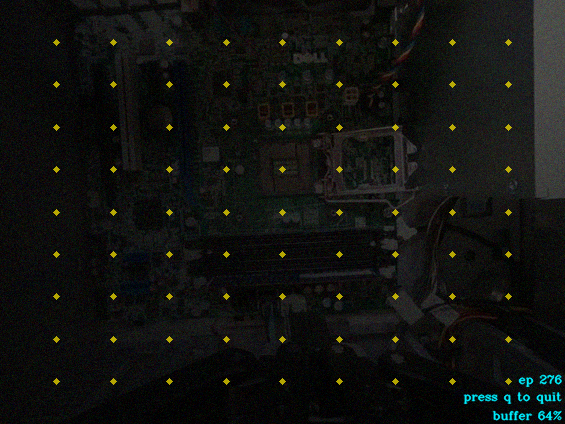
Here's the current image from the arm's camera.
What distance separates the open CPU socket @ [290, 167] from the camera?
It's about 27.5 centimeters away.

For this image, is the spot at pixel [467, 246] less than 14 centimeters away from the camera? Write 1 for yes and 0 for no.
0

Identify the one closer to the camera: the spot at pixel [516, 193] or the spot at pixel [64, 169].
The spot at pixel [516, 193] is in front.

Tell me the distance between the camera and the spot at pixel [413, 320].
Looks like 25.5 centimeters.

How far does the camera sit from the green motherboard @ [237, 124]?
Roughly 27.4 centimeters from the viewpoint.

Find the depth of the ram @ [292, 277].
The camera is 26.4 centimeters from the ram @ [292, 277].

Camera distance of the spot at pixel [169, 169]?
Depth: 27.7 centimeters.

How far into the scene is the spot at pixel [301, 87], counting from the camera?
Somewhere near 27.2 centimeters.

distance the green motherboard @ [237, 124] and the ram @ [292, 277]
Close to 12.7 centimeters.

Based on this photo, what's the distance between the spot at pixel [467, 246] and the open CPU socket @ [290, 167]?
~16.2 centimeters

